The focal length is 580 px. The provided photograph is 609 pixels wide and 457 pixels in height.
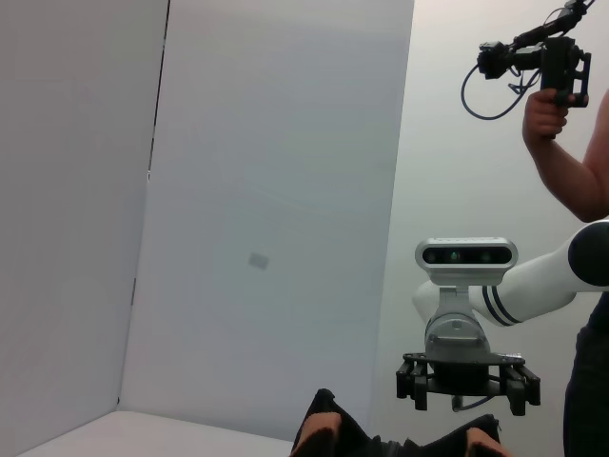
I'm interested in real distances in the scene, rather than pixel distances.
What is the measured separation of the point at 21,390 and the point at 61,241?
0.622 feet

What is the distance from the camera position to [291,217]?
959mm

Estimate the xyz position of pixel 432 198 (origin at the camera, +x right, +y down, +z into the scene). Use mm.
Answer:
(420, -103, 1816)

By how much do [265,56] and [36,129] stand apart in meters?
0.434

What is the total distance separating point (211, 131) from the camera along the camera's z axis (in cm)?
98.4

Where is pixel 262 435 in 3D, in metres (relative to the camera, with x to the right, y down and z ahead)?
(-0.057, 0.324, 0.924)

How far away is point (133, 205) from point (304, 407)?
427 mm

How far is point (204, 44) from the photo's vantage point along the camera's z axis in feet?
3.283

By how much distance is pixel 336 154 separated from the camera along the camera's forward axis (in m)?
0.963

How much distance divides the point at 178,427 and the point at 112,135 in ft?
1.494

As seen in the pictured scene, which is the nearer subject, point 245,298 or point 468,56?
point 245,298

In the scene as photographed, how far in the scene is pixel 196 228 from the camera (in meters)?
0.971

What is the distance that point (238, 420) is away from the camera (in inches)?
36.74

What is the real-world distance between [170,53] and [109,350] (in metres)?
0.507

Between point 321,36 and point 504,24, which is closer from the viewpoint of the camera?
point 321,36

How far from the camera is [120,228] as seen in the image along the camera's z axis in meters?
0.909

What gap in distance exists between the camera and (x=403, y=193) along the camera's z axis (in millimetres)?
1833

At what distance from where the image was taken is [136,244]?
3.170 feet

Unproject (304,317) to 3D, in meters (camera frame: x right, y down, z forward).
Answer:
(0.011, 0.141, 0.942)

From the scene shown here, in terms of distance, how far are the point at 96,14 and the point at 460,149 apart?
129.0 cm

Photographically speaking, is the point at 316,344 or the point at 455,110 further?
the point at 455,110
